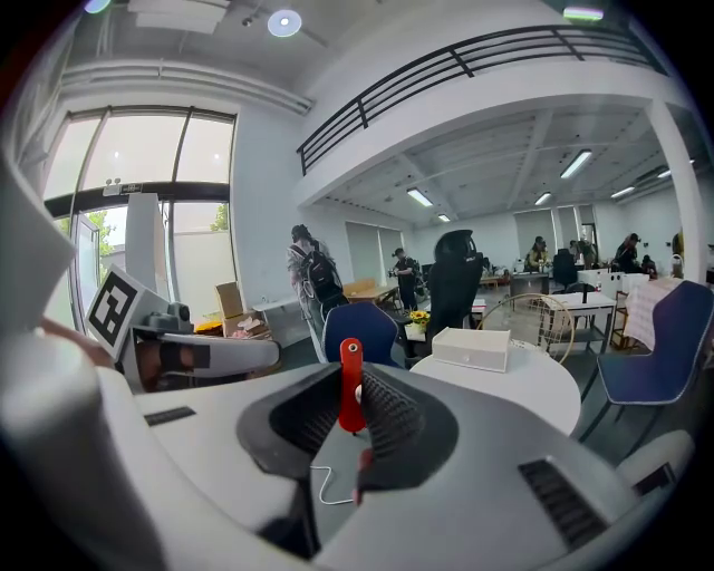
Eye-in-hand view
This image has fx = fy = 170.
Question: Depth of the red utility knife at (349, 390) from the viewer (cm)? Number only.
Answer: 9.8

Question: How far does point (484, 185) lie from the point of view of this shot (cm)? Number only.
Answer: 307.2

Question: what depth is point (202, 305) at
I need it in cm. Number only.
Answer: 197.5

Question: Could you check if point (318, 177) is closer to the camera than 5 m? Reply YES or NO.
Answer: YES

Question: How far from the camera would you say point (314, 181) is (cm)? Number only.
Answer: 249.0

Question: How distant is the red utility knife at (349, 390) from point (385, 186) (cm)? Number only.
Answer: 374.1

